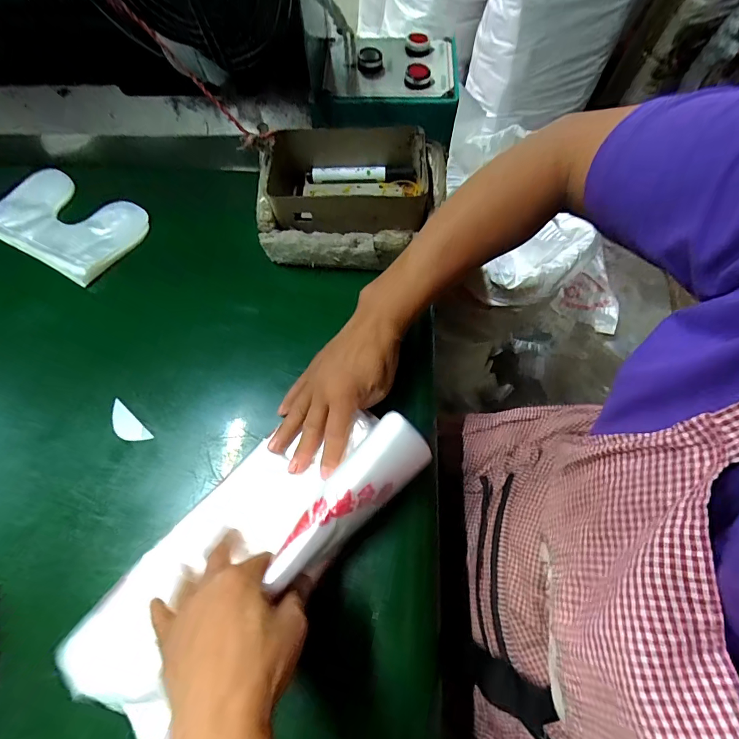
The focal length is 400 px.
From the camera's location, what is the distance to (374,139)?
459 millimetres

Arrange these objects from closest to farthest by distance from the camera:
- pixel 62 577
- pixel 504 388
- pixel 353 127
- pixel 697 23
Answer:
pixel 62 577 → pixel 353 127 → pixel 504 388 → pixel 697 23

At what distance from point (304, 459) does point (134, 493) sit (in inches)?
6.41

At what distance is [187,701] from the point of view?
0.205m

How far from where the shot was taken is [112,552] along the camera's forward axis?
14.09 inches

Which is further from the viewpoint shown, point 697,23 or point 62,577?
point 697,23

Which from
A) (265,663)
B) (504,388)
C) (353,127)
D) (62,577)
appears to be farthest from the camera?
(504,388)

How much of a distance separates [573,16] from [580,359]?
0.893 metres

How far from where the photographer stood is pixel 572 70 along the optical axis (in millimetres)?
1178

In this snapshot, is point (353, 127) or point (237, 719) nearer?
point (237, 719)

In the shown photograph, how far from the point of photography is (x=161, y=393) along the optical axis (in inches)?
16.25

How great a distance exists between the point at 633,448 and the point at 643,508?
33 millimetres

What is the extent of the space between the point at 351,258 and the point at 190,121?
0.263m

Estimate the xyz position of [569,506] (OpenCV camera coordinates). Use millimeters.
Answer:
(134, 91, 270)

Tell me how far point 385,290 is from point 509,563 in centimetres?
26.3

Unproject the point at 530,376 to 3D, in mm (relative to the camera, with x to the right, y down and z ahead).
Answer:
(441, 19, 1107)

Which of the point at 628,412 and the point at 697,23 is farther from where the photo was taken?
the point at 697,23

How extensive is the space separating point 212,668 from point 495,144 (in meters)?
0.860

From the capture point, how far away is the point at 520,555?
35.3cm

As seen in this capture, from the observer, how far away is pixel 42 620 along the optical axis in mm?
343

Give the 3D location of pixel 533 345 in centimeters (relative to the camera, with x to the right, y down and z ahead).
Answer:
(46.7, -6.7, 115.5)

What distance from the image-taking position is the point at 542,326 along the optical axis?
1.177m

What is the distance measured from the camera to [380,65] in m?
0.459
